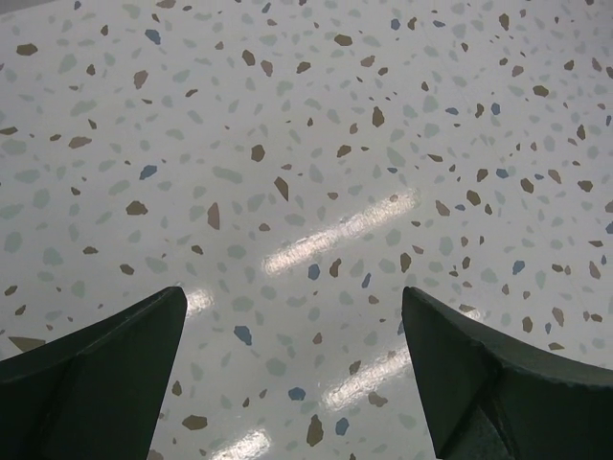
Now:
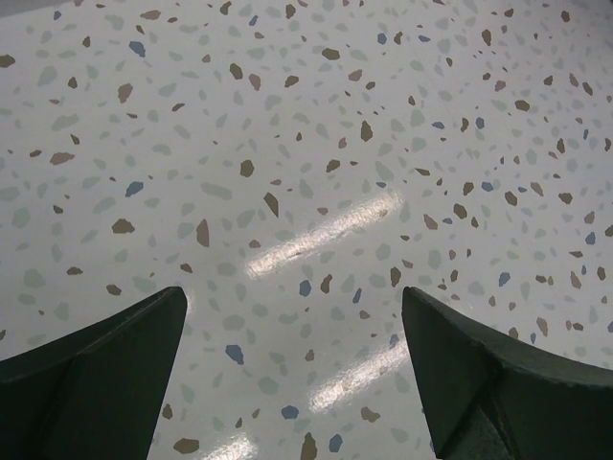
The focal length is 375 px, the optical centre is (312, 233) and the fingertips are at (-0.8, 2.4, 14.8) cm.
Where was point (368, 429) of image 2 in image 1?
[375, 414]
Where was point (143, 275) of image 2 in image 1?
[155, 256]
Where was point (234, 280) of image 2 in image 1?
[243, 262]
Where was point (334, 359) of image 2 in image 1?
[342, 343]
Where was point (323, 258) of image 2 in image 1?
[332, 242]
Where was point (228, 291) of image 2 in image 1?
[237, 273]
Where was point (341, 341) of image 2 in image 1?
[349, 325]
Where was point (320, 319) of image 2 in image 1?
[328, 303]
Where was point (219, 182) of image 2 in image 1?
[230, 166]
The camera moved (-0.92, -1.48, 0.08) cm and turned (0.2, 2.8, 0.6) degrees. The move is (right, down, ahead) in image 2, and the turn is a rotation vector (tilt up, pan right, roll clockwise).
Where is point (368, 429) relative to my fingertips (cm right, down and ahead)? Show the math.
In image 1: (375, 414)
Lens distortion: small, but the shift is too small to rely on once the turn is undone
Depth ≈ 35.0 cm
Right of the camera ≈ 5.2 cm
Down from the camera ≈ 18.6 cm
From the fingertips = (right, down, depth) - fingertips = (5.2, 18.6, 35.0) - (-0.8, 2.4, 14.8) = (6.0, 16.2, 20.2) cm
Between the fingers? no
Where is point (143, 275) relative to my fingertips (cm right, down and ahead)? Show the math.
In image 1: (155, 256)
Lens distortion: small, but the shift is too small to rely on once the turn is undone
Depth ≈ 34.2 cm
Right of the camera ≈ -15.6 cm
Down from the camera ≈ 3.9 cm
From the fingertips = (right, down, depth) - fingertips = (-15.6, 3.9, 34.2) - (-0.8, 2.4, 14.8) = (-14.8, 1.5, 19.4) cm
Between the fingers? no
